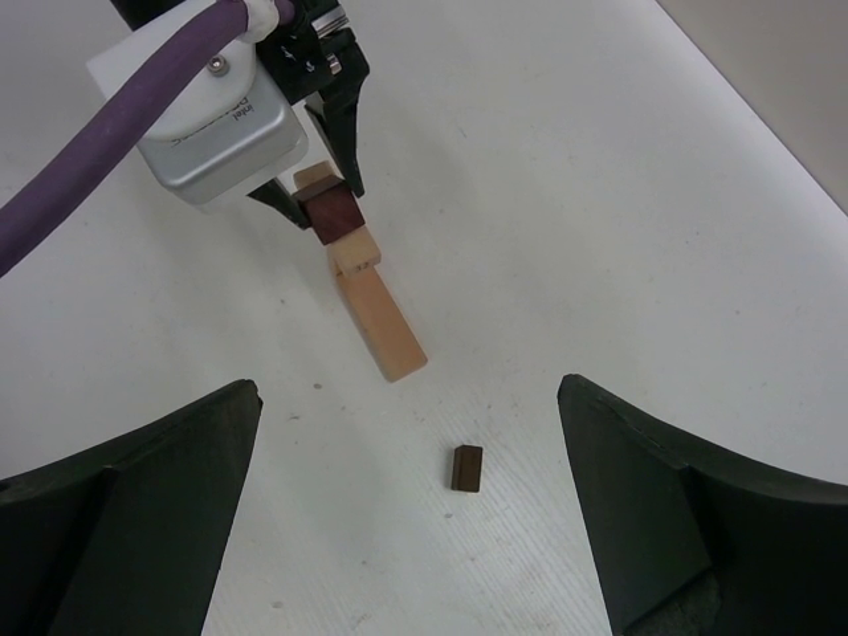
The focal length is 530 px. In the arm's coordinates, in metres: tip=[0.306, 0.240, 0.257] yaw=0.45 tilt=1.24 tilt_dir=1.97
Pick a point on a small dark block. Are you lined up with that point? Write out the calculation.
Small dark block: pixel (467, 456)
Where the gripper would land if lowered vertically: (377, 468)
Offset right in the image: about 0.059 m
Offset up in the image: about 0.006 m
Image right, in the arm's axes = (cos(yaw), sin(yaw)) = (cos(0.45), sin(0.45)) = (0.900, 0.435)
Image up, in the arm's axes = (-sin(yaw), cos(yaw)) = (-0.435, 0.900)
Move = offset right * image right + offset up * image up = 0.059 * (0.900, 0.435) + 0.006 * (-0.435, 0.900) = (0.050, 0.031) m
New position = tip + move = (0.306, 0.240) + (0.050, 0.031) = (0.356, 0.271) m
Distance to move = sqrt(0.050^2 + 0.031^2) = 0.059 m
Lined up (within 0.02 m)? 0.059 >= 0.02, so no
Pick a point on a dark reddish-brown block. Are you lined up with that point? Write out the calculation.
Dark reddish-brown block: pixel (327, 202)
Where the gripper would land if lowered vertically: (377, 468)
Offset right in the image: about -0.036 m
Offset up in the image: about 0.139 m
Image right, in the arm's axes = (cos(yaw), sin(yaw)) = (cos(0.45), sin(0.45)) = (0.900, 0.435)
Image up, in the arm's axes = (-sin(yaw), cos(yaw)) = (-0.435, 0.900)
Move = offset right * image right + offset up * image up = -0.036 * (0.900, 0.435) + 0.139 * (-0.435, 0.900) = (-0.093, 0.109) m
New position = tip + move = (0.306, 0.240) + (-0.093, 0.109) = (0.213, 0.349) m
Distance to move = sqrt((-0.093)^2 + 0.109^2) = 0.143 m
Lined up (within 0.02 m)? 0.143 >= 0.02, so no
